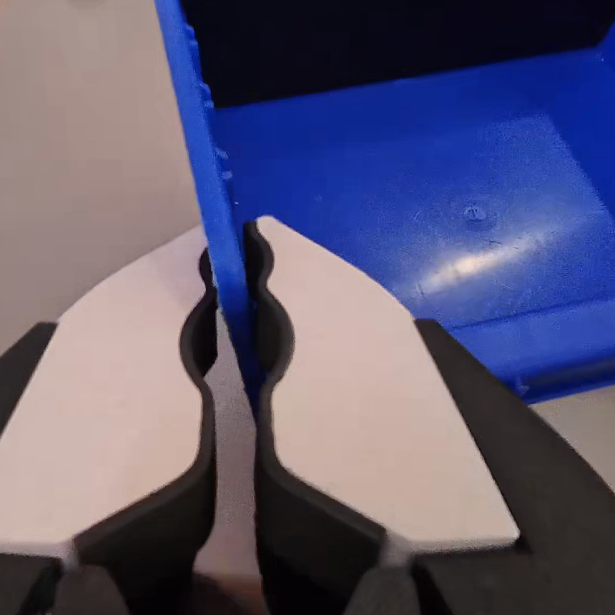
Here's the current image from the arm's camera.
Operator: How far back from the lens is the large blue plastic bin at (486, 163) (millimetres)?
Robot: 242 mm
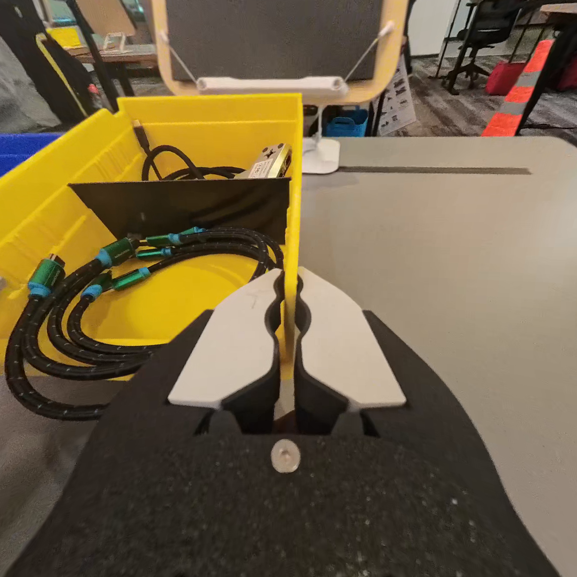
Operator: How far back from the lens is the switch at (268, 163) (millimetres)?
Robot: 249 mm
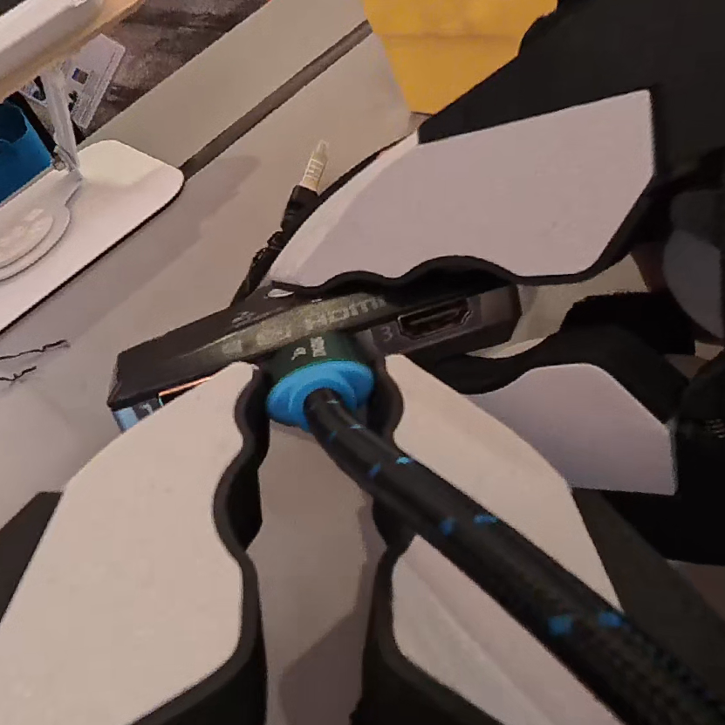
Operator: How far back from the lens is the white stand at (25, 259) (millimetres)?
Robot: 471 mm
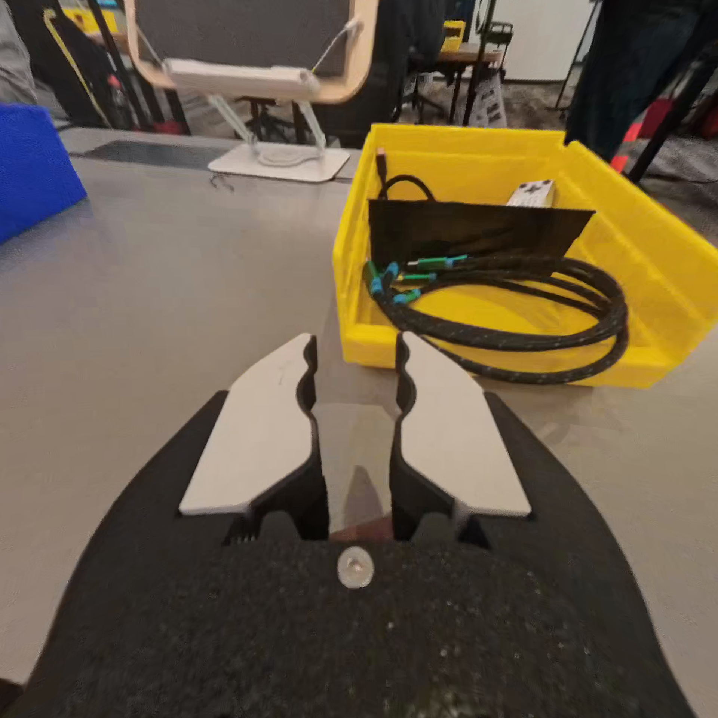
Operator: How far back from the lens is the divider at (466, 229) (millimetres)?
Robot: 279 mm
